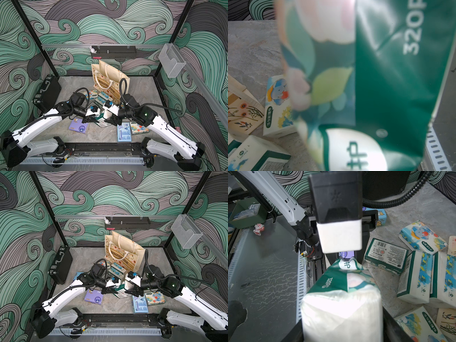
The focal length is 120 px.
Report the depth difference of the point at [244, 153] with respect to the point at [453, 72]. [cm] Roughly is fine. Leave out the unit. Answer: -14
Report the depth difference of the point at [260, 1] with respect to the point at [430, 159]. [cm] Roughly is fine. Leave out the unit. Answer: 33
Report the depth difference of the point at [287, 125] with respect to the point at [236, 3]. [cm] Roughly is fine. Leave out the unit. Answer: -31
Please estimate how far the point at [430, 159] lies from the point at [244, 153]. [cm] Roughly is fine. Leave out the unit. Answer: 38
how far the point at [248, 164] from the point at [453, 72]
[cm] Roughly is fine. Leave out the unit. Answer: 59
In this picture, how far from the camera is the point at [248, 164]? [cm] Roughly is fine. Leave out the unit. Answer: 22
